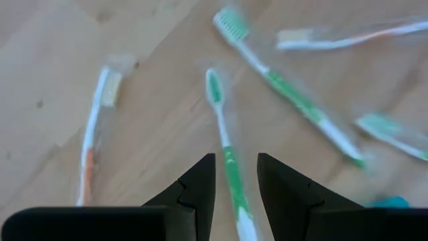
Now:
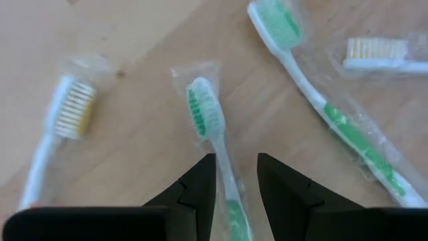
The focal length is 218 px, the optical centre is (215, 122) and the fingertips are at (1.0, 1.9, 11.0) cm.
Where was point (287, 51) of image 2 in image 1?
[239, 41]
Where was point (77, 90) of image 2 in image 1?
[112, 77]
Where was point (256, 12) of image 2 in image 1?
[219, 20]
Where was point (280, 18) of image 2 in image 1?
[234, 21]
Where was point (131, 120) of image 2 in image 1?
[146, 93]
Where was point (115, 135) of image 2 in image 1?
[137, 104]
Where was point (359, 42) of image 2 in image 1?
[284, 32]
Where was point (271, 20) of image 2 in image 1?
[229, 23]
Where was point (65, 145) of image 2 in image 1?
[106, 113]
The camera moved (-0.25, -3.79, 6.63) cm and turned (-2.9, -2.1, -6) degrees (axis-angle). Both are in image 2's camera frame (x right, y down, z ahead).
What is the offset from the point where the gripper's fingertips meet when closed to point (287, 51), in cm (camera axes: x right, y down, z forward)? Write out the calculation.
Match in image 1: (239, 41)
Lens distortion: small
Corrected for the turn = (239, 41) rotated by (2.9, 2.1, 6) degrees = (257, 31)
Shift in x = 257 - 287 = -30 px
Pixels from centre = 257 - 215 = 42 px
Depth = (focal length · move right - pixels from centre · move ahead) / shift = (218 · (-0.25) - 42 · 6.63) / (-30) = (-54.5 - 278.46) / (-30) = -332.96 / (-30) = 11.1 cm
Right of the camera = (x - centre x) · depth / focal length = (287 - 215) · 11.1 / 218 = 3.7 cm
Down from the camera = (y - centre y) · depth / focal length = (51 - 122) · 11.1 / 218 = -3.6 cm
From the fingertips = (right, down, depth) - fingertips = (3.7, -3.6, 11.1) - (1.0, 1.9, 11.0) = (2.7, -5.5, 0.1) cm
Would closing now pinch that exact spot? no
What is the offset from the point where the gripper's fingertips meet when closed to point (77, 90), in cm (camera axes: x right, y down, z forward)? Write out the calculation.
Match in image 1: (112, 77)
Lens distortion: small
Corrected for the turn = (112, 77) rotated by (2.9, 2.1, 6) degrees = (126, 56)
Shift in x = 126 - 77 = 49 px
Pixels from centre = 126 - 215 = -89 px
Depth = (focal length · move right - pixels from centre · move ahead) / shift = (218 · (-0.25) - (-89) · 6.63) / 49 = (-54.5 - (-590.07)) / 49 = 535.57 / 49 = 10.9 cm
Right of the camera = (x - centre x) · depth / focal length = (77 - 215) · 10.9 / 218 = -6.9 cm
Down from the camera = (y - centre y) · depth / focal length = (90 - 122) · 10.9 / 218 = -1.6 cm
From the fingertips = (right, down, depth) - fingertips = (-6.9, -1.6, 10.9) - (1.0, 1.9, 11.0) = (-7.9, -3.5, -0.1) cm
Would closing now pinch that exact spot? no
